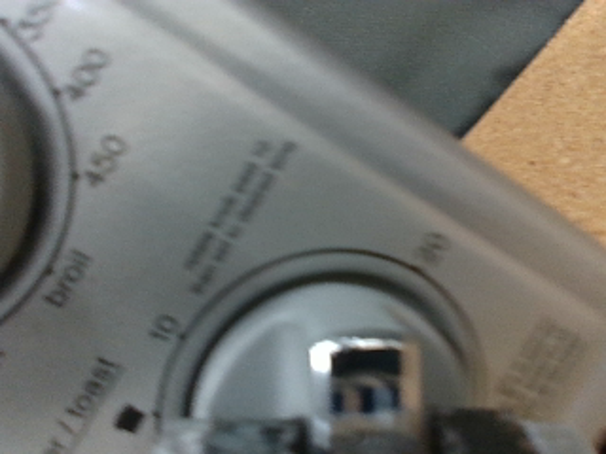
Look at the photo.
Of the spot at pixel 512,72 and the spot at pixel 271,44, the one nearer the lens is the spot at pixel 271,44.
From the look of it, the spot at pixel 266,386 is 7.1 cm from the camera.
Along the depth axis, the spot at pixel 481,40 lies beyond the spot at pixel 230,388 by 25.3 cm.
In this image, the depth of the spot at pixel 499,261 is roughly 7.8 cm.
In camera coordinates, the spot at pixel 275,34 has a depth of 7.0 cm.
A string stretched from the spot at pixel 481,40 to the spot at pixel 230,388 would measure 30.0 cm.
